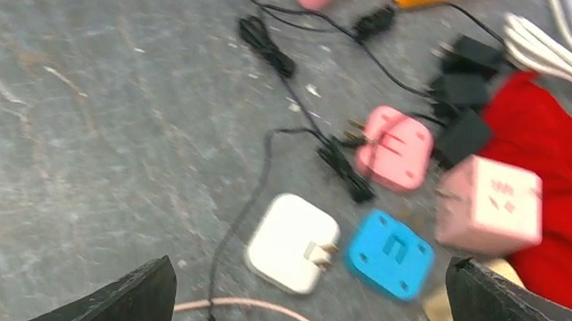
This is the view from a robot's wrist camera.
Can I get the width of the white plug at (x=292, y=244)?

about 5.9 centimeters

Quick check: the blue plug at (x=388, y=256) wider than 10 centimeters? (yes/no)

no

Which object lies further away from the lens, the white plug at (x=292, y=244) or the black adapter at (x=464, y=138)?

the black adapter

